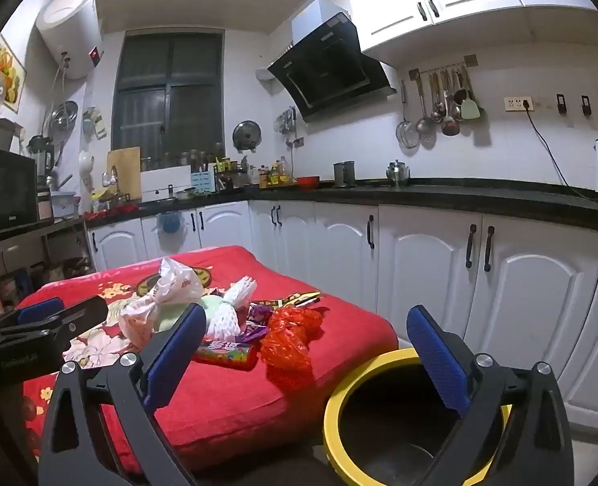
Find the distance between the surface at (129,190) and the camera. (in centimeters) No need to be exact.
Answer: 174
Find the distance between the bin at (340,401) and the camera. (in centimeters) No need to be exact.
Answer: 28
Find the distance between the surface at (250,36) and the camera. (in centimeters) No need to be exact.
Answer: 207
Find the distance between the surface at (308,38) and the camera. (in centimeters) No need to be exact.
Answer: 116
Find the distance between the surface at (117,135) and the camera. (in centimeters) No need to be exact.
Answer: 171
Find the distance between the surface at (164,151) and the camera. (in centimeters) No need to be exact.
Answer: 197
